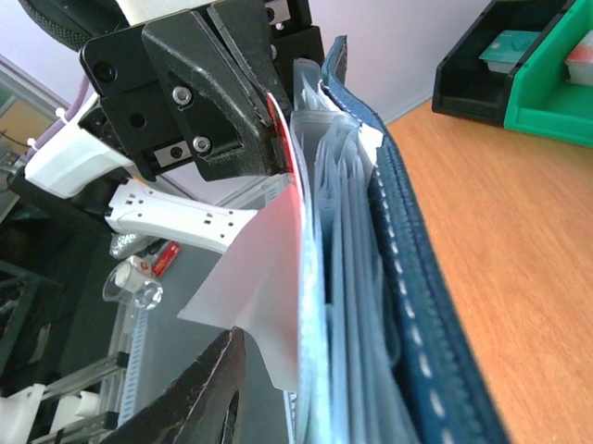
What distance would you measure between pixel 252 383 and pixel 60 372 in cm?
268.3

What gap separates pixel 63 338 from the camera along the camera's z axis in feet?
9.101

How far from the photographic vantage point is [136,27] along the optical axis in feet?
0.442

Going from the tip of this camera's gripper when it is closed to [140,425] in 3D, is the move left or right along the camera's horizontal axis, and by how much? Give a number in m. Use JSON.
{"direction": "left", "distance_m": 0.023}

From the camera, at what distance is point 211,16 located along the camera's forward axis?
4.96 inches

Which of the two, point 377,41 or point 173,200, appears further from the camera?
point 377,41

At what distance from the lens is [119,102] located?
0.492ft

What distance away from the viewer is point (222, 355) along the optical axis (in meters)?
0.074

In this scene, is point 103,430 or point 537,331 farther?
point 103,430

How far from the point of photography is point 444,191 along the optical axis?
51.8cm

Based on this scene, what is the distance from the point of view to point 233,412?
0.082m

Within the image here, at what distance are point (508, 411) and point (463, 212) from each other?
0.782 feet

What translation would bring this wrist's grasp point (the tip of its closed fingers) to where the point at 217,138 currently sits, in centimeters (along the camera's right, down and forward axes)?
(-3.2, -6.7, 5.4)

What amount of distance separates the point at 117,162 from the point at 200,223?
0.137 meters

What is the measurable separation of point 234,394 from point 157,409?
0.028 m

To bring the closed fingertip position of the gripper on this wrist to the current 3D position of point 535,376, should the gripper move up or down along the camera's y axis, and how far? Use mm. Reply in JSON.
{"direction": "down", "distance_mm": 120}

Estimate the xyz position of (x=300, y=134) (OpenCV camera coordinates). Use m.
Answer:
(0.002, -0.021, 0.092)

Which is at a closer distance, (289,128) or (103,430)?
(289,128)

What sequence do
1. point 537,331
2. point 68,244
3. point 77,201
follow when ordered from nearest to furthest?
1. point 537,331
2. point 77,201
3. point 68,244

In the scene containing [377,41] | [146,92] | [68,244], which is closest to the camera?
[146,92]

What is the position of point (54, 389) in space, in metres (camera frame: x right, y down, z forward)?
(-0.542, 0.386, 0.814)

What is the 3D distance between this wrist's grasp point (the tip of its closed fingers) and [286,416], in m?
0.447

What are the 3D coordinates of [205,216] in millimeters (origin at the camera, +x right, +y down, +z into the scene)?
(-112, -3, 461)

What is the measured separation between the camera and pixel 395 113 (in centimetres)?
69.1

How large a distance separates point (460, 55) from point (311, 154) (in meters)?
0.568

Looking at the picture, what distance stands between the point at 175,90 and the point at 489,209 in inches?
17.50

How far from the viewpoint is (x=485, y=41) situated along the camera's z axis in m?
0.557
